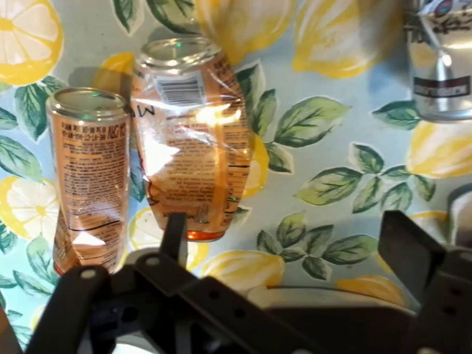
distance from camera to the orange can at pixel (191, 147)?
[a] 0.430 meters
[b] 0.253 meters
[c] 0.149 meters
[b]
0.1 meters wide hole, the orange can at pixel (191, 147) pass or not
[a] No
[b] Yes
[b]
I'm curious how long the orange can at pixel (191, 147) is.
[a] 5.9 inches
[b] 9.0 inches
[a]
